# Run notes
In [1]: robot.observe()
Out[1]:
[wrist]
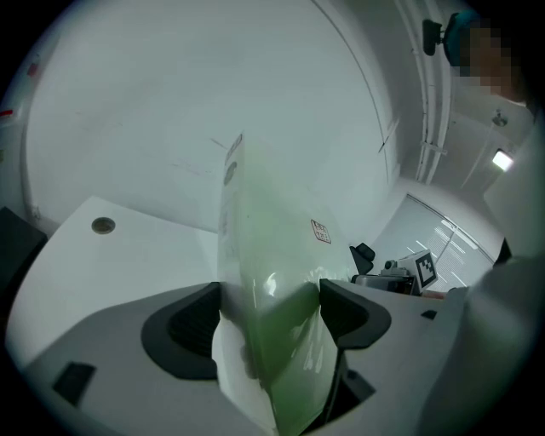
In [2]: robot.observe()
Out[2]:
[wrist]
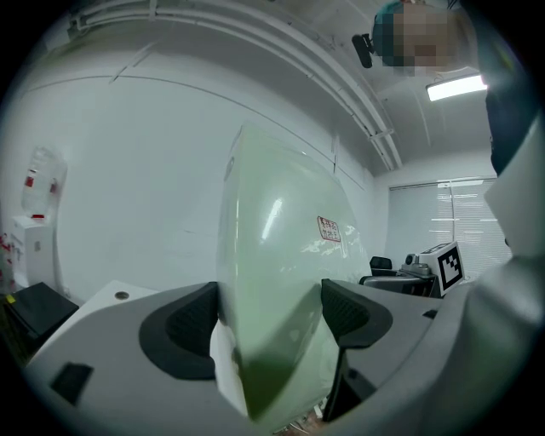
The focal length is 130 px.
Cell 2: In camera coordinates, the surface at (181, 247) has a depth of 703 mm.
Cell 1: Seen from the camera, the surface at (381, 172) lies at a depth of 1359 mm.
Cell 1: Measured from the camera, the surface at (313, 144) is 712 mm away.
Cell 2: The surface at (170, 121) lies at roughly 624 mm from the camera.
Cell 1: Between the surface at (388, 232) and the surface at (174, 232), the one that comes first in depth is the surface at (174, 232).
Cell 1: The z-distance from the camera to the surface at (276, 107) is 507 mm.
